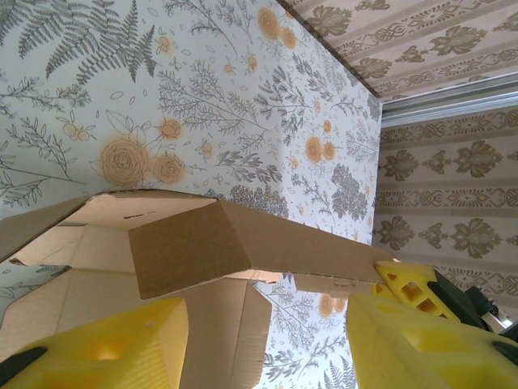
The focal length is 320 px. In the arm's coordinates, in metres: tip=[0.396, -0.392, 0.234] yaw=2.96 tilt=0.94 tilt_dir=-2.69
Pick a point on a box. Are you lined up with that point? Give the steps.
Box: at (194, 248)
Going straight down, the gripper lands at: (187, 288)
Offset right in the picture ≈ 0.006 m
Offset up in the picture ≈ 0.014 m
Picture right, in the arm's axes = (cos(yaw), sin(yaw)) = (cos(2.96), sin(2.96)) = (-0.984, 0.181)
Picture up, in the arm's axes = (-sin(yaw), cos(yaw)) = (-0.181, -0.984)
Move = offset right · picture right + offset up · picture up = 0.006 · (-0.984, 0.181) + 0.014 · (-0.181, -0.984) = (-0.008, -0.013) m
New position = tip + move = (0.396, -0.392) + (-0.008, -0.013) = (0.388, -0.405) m
Length of the move = √((-0.008)² + (-0.013)²) = 0.015 m
Lined up (within 0.02 m)? 0.015 < 0.02, so yes
